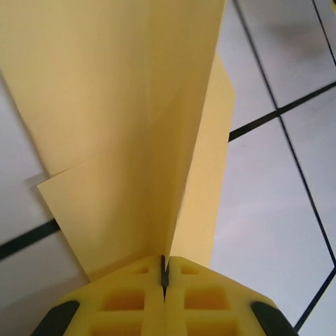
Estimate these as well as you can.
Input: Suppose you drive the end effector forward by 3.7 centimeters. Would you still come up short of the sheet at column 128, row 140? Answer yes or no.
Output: no
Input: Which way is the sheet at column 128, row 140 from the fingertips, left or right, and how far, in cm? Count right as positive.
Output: -1.3
